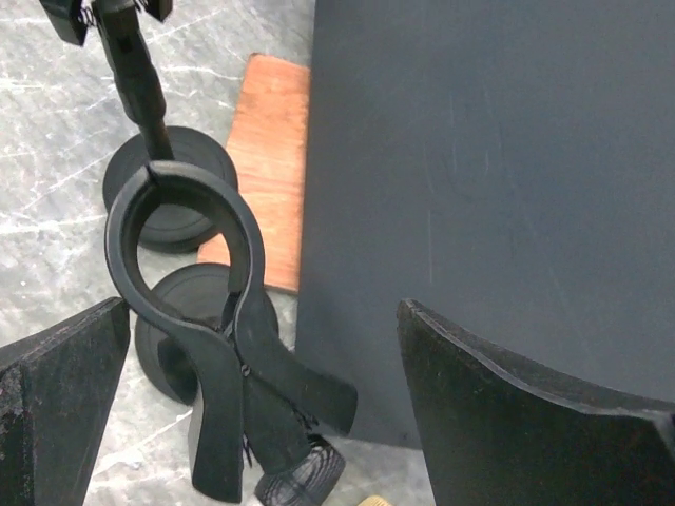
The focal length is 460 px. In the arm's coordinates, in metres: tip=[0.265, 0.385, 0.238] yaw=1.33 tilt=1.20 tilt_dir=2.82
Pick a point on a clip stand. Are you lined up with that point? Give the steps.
Clip stand: pixel (178, 229)
Where the gripper would land if lowered straight down: (260, 308)
Offset right in the picture ≈ -0.034 m
Offset up in the picture ≈ 0.101 m
Picture right, in the arm's axes = (cos(yaw), sin(yaw)) = (cos(1.33), sin(1.33)) = (0.238, 0.971)
Picture up, in the arm's axes = (-sin(yaw), cos(yaw)) = (-0.971, 0.238)
Move = offset right × picture right + offset up × picture up = -0.034 × (0.238, 0.971) + 0.101 × (-0.971, 0.238) = (-0.106, -0.009) m
Target = tip + move = (0.265, 0.385) + (-0.106, -0.009) = (0.159, 0.376) m
Distance to move = √((-0.106)² + (-0.009)²) = 0.106 m
Lined up (within 0.02 m)? 0.106 ≥ 0.02, so no
